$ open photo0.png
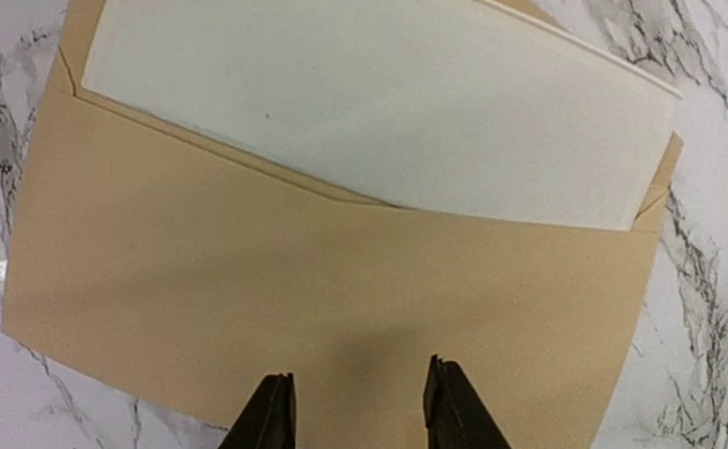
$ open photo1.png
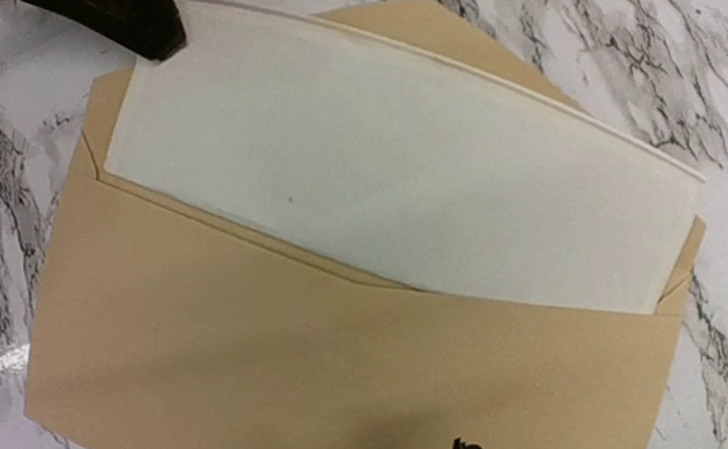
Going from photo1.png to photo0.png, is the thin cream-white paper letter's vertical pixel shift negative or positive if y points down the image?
negative
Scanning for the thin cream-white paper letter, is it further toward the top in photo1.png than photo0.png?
no
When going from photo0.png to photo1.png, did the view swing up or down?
up
